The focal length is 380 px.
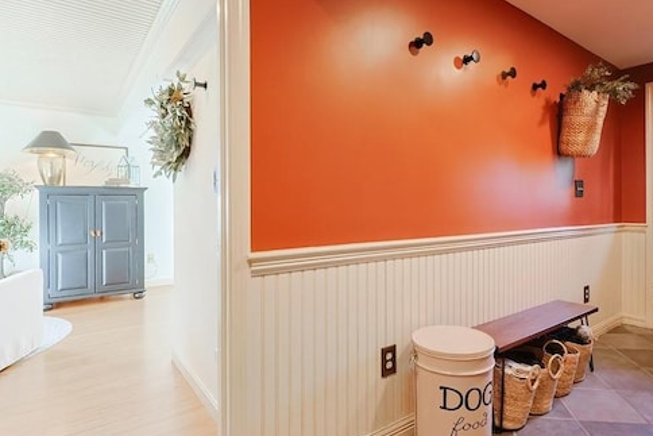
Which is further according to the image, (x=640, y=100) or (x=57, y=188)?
(x=57, y=188)

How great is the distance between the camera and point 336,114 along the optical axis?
5.20 ft

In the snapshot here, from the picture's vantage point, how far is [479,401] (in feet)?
4.96

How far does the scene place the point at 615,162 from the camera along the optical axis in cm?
320

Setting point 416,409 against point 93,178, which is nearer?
point 416,409

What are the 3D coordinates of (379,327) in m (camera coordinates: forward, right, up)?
(1.71, 0.25, -0.49)

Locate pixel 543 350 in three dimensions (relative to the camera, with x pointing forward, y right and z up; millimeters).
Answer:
(2028, 1216, -739)

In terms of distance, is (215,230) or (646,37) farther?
(646,37)

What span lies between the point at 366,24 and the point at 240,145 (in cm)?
81

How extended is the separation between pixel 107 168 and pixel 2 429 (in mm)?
4010

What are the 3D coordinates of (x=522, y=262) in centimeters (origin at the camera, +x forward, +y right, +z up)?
(237, 129, -29)

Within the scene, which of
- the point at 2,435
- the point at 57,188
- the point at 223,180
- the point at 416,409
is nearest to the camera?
the point at 223,180

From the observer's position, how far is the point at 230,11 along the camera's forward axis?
4.37 ft

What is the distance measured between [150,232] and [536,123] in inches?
202

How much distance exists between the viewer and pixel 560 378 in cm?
202

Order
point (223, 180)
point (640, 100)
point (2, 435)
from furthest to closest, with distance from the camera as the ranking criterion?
point (640, 100) > point (2, 435) > point (223, 180)

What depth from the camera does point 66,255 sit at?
4548 mm

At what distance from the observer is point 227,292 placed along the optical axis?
1376 millimetres

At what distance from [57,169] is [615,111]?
19.5 ft

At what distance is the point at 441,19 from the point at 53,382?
10.5 feet

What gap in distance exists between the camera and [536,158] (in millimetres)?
2457

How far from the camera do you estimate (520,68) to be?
2.32 m

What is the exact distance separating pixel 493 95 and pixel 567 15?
0.86 m
